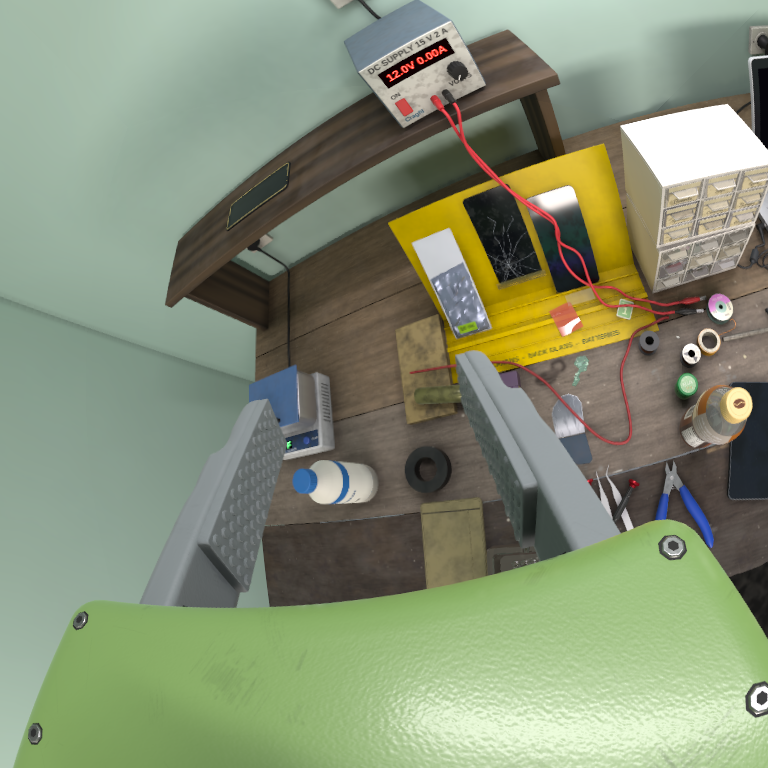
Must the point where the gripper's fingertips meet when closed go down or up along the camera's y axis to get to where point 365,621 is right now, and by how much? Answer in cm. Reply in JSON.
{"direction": "down", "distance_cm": 2.5}

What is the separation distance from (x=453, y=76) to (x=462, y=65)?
0.058 feet

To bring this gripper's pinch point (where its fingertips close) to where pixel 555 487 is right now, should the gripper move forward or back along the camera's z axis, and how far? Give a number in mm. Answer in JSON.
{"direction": "back", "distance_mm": 79}

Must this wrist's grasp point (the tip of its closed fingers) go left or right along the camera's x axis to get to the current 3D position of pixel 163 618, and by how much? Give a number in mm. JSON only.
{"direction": "left", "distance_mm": 27}

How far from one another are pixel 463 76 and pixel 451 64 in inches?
0.79

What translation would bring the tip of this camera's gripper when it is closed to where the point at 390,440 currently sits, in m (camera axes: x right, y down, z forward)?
(0.018, 0.090, 0.482)

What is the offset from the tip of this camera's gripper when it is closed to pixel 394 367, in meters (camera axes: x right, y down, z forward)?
(0.025, -0.033, 0.512)

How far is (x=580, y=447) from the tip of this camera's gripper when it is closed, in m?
0.43

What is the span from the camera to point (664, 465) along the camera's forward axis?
1.298 ft

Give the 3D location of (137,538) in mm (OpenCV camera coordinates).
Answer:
(-778, 488, 955)

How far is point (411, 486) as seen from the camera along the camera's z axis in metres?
0.57

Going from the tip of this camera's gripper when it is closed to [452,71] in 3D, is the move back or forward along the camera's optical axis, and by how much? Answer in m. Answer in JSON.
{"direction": "forward", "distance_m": 0.172}

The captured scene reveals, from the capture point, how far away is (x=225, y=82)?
0.43 meters

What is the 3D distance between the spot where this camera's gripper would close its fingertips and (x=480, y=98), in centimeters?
42.3

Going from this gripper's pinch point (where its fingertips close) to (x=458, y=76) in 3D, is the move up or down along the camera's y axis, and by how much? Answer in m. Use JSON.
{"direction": "up", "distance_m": 0.351}

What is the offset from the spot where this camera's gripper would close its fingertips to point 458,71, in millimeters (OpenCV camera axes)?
(90, -354, 172)

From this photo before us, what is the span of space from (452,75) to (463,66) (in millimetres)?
17

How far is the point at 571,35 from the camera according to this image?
37.4cm

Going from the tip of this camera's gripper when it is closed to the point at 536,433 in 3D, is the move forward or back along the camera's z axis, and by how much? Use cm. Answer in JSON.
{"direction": "back", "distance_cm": 6.3}

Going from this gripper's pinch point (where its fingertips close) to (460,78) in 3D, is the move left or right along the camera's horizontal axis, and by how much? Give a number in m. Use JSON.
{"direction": "right", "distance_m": 0.094}
